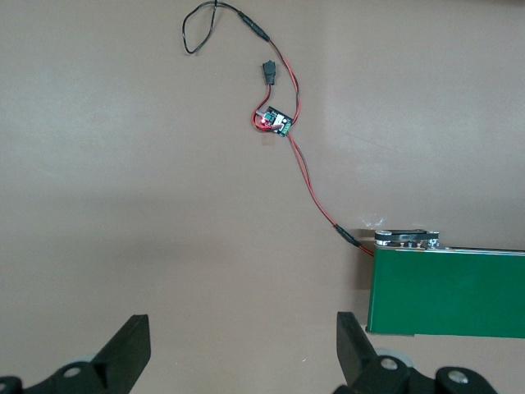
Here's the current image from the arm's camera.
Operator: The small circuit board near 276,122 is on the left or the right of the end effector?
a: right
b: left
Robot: a
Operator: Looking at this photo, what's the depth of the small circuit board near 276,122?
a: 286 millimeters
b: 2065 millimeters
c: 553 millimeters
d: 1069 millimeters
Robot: c
